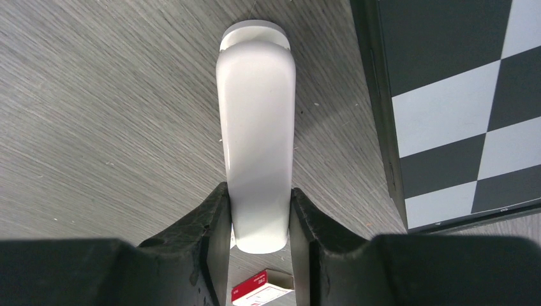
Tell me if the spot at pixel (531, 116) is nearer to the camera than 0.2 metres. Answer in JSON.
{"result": true}

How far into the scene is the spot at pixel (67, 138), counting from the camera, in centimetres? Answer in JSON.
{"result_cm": 15.1}

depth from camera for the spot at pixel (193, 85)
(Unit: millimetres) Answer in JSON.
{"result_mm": 133}

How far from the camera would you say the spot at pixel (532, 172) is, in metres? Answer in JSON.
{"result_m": 0.136}

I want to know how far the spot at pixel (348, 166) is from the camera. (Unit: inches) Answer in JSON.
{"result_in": 7.1}

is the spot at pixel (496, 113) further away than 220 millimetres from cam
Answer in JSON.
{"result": false}

